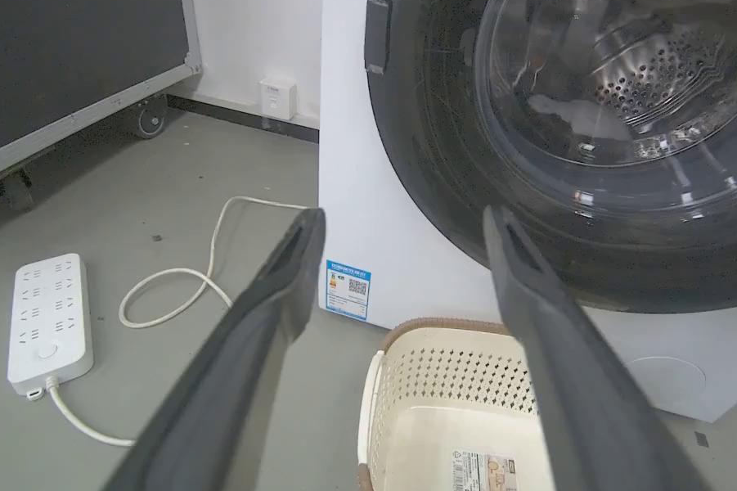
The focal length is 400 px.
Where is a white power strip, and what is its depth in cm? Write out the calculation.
Position in the image: (49, 341)
Edge pixels: (10, 330), (89, 323)
Apparent size = sqrt((89 - 10)^2 + (330 - 323)^2) = 79 px
Real size ≈ 10.7 cm
Distance = focal length * real size / apparent size = 400 * 10.7 / 79 = 54.2 cm
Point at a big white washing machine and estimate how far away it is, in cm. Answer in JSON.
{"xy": [638, 74], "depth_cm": 37.2}
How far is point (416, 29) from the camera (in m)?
0.349
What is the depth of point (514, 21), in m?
0.368
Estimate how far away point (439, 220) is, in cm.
43.5
